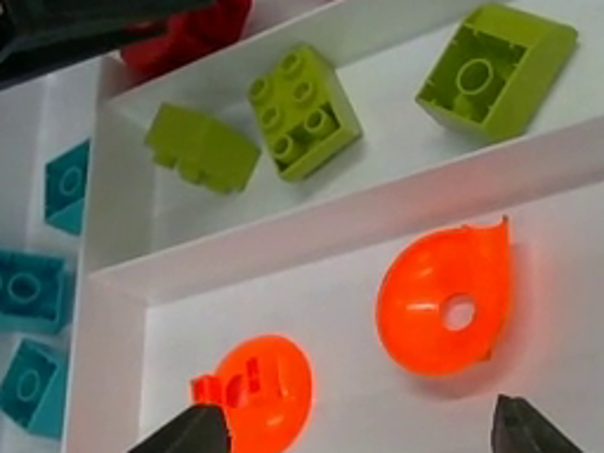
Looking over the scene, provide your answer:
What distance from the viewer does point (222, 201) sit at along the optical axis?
0.39 metres

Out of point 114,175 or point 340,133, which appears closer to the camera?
point 340,133

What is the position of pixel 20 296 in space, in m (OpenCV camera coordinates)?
(-0.123, 0.031, 0.422)

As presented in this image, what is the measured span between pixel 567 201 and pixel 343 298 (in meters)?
0.09

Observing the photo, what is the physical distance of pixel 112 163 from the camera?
15.81 inches

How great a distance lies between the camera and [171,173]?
0.42 meters

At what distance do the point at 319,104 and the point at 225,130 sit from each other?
0.04 meters

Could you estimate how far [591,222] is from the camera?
28.7cm

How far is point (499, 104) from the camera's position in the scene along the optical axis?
298 millimetres

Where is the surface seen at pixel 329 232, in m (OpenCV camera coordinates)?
(0.010, 0.002, 0.332)

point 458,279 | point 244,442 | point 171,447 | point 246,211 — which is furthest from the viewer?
point 246,211

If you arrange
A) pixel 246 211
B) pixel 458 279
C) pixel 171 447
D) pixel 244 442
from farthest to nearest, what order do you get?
pixel 246 211, pixel 244 442, pixel 458 279, pixel 171 447

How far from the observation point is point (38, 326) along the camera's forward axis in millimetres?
418

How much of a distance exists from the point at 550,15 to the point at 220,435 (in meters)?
0.23

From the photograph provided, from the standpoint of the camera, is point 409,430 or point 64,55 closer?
point 409,430

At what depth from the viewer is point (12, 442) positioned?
1.377 ft

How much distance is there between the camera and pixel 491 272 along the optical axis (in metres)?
0.28

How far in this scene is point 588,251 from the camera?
284 millimetres

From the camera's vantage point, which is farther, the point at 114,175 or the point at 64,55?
the point at 114,175

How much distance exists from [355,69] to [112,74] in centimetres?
10.9

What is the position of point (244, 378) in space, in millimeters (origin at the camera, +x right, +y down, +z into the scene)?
(-20, 55, 334)

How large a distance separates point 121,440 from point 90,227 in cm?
8.5

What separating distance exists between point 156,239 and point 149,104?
0.06 meters
